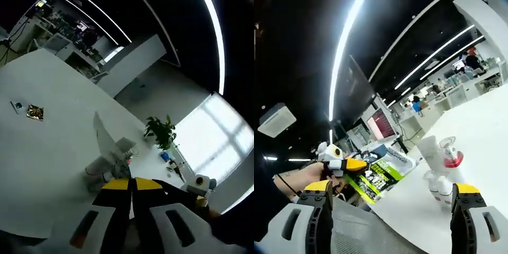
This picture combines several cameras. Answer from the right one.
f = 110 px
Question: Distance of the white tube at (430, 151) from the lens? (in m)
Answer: 0.22 m

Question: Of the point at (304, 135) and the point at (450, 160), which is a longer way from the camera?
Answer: the point at (304, 135)

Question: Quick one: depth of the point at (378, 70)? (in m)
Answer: 3.65 m

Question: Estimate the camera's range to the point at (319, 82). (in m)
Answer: 2.39 m

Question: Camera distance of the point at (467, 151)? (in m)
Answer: 0.32 m

